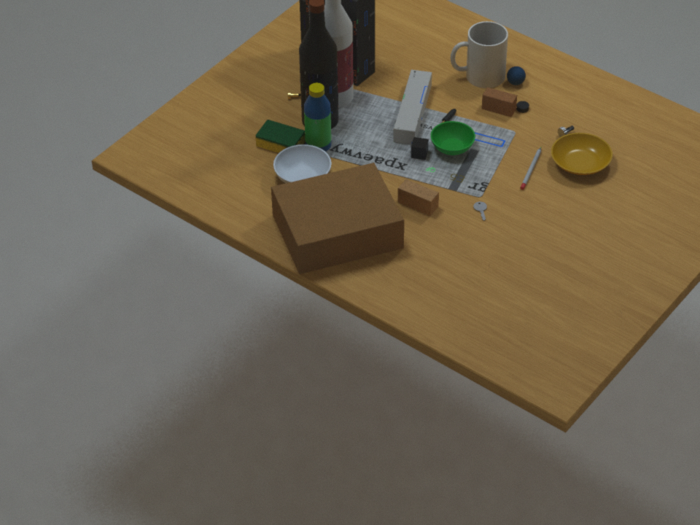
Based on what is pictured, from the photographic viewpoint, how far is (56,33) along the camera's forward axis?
212.87 inches

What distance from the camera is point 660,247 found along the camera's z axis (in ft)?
11.298

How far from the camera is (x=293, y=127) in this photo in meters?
3.656

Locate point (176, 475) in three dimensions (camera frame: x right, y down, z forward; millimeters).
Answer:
(-405, 499, 4220)

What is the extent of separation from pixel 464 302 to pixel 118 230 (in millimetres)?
1687

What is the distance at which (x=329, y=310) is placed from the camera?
458.9cm

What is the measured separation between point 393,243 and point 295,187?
21.9cm

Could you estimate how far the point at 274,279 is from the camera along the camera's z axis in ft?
15.317

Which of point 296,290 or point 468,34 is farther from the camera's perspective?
point 296,290

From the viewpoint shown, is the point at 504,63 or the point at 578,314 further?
the point at 504,63

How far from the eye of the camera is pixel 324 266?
3411 millimetres

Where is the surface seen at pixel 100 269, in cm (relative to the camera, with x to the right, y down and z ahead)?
(-65.2, 1.8, 470.3)

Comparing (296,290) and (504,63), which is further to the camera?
(296,290)

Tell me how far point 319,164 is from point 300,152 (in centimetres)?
4.8

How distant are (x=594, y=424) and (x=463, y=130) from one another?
99.2 cm

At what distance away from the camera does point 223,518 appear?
413.2 cm

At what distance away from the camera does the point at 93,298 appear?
15.186 feet
